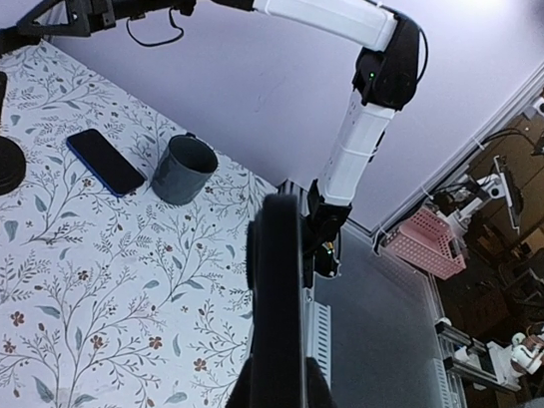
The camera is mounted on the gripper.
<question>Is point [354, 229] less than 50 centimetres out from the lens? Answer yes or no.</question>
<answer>no</answer>
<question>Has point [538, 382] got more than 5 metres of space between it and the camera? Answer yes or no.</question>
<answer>no</answer>
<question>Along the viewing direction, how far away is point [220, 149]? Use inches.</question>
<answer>Roughly 32.0 inches.</answer>
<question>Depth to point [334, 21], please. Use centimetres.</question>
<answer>Its depth is about 36.5 centimetres.</answer>
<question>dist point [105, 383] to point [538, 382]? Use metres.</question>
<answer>I get 3.376 metres.</answer>
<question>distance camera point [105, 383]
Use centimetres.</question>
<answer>It's about 30.5 centimetres away.</answer>
